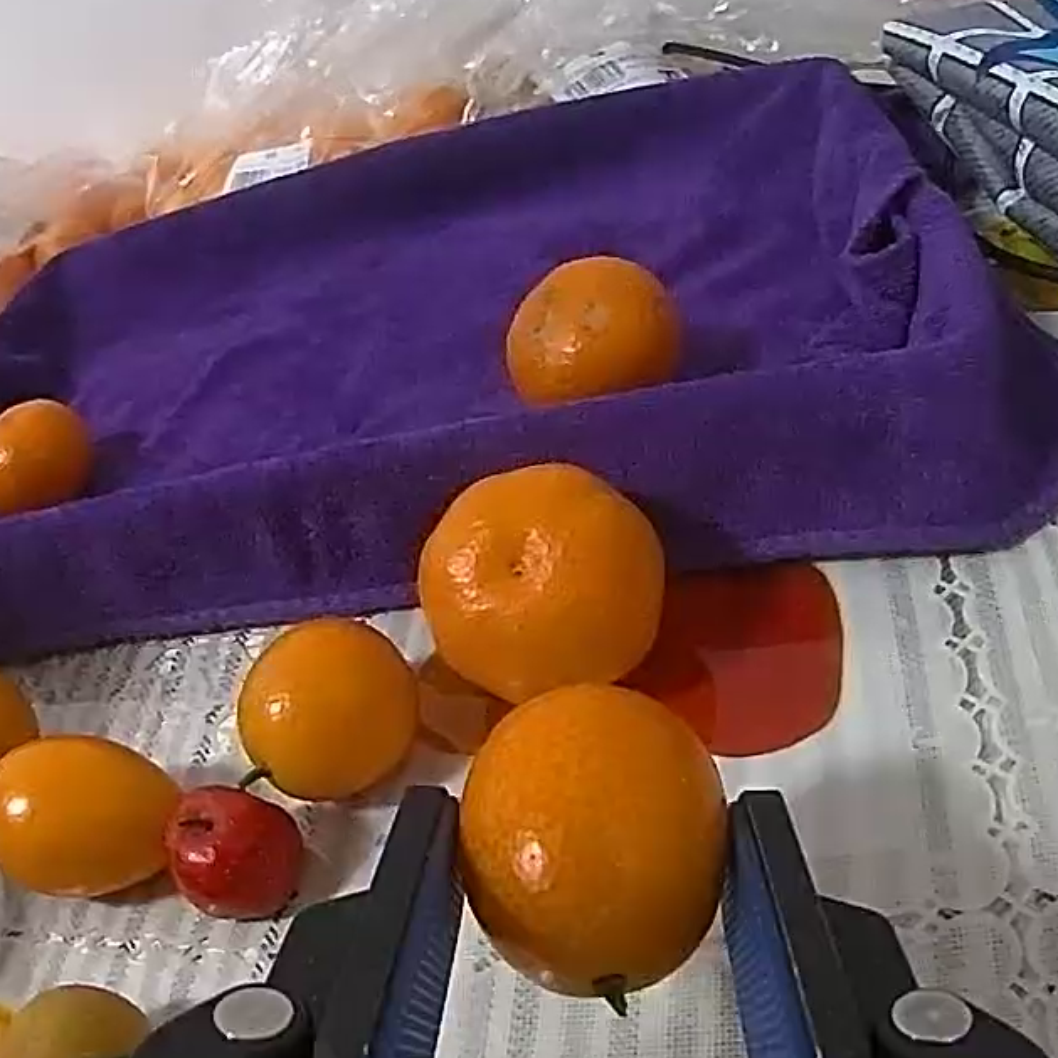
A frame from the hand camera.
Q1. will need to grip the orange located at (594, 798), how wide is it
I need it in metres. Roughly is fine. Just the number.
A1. 0.03

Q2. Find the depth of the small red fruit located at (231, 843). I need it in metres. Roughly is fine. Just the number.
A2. 0.16

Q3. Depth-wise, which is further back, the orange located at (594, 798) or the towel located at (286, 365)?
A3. towel

